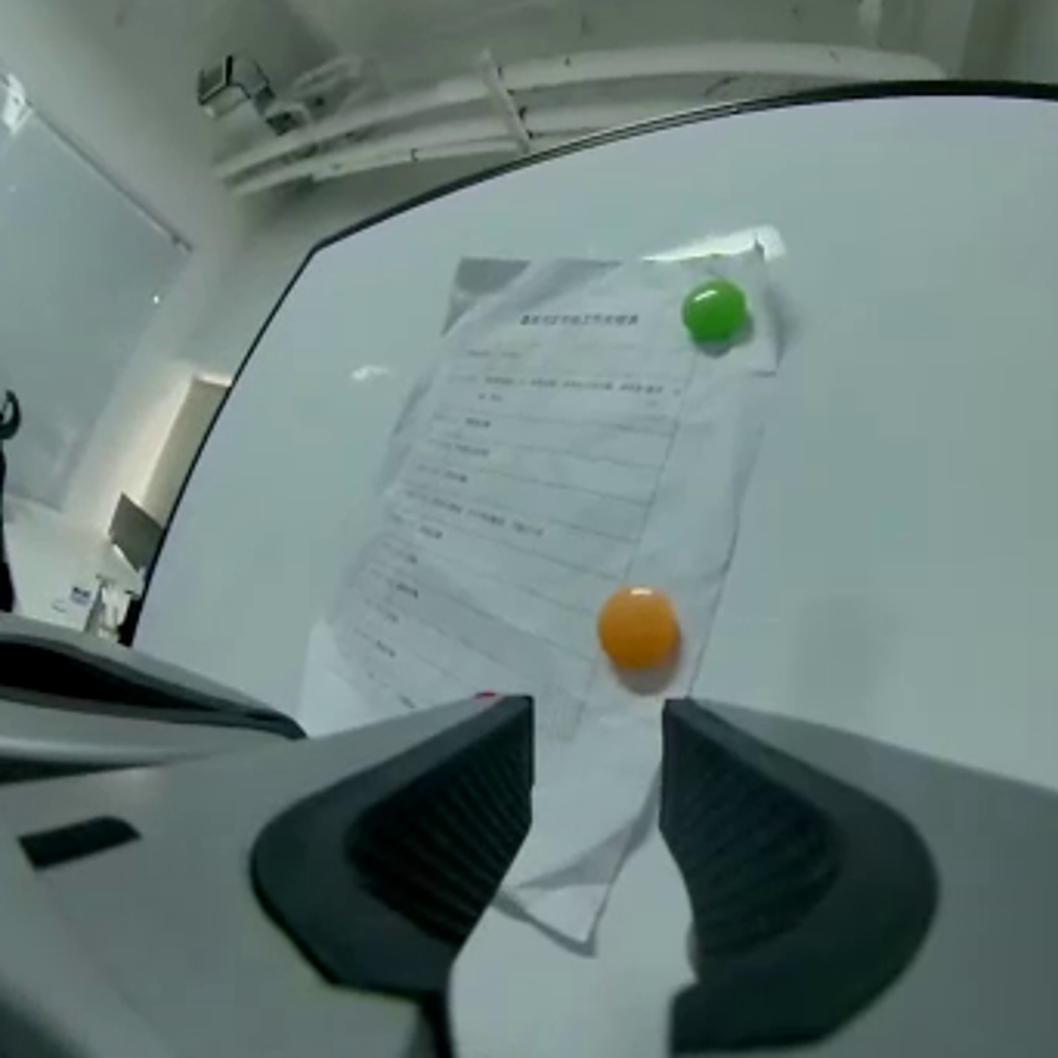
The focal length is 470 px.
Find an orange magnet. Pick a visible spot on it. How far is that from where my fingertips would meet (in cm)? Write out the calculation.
Where the fingertips would meet: at (564, 698), depth ≈ 10.7 cm
Orange magnet: at (638, 629), depth ≈ 15.9 cm
Ahead = object depth - fingertip depth = 15.9 - 10.7 = 5.2 cm
Right of the fingertips ≈ 2.3 cm
Down from the fingertips ≈ 0.0 cm
Distance = sqrt(ahead^2 + right^2 + down^2) = sqrt(5.2^2 + 2.3^2 + 0.0^2) = 5.7 cm
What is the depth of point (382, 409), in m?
0.304
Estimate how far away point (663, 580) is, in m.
0.169
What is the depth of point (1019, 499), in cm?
12.1
